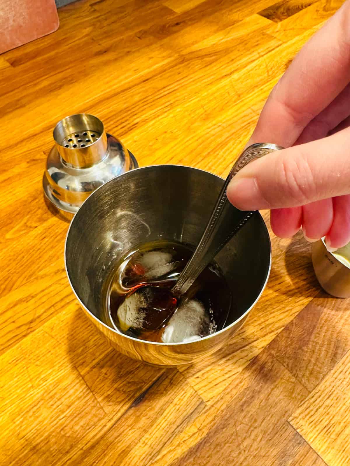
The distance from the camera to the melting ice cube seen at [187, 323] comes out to 14 inches.
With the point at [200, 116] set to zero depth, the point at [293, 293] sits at -4 inches.
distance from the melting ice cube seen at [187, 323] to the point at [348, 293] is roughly 4 inches
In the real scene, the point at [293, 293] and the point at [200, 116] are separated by 7 inches, point to point.
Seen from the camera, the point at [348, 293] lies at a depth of 14 inches.
